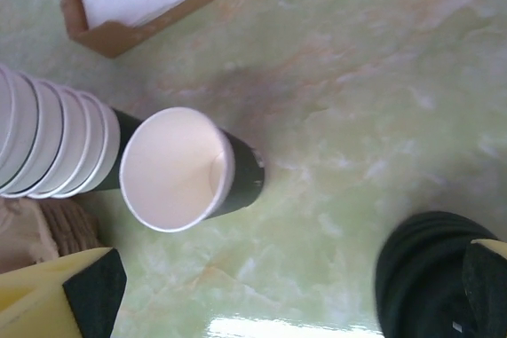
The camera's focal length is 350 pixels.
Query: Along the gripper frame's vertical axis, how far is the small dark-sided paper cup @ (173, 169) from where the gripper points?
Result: It's 88 mm down in the gripper's frame.
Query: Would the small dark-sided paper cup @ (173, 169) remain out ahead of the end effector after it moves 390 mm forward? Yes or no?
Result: no
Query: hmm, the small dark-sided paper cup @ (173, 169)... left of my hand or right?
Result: From what I can see, left.
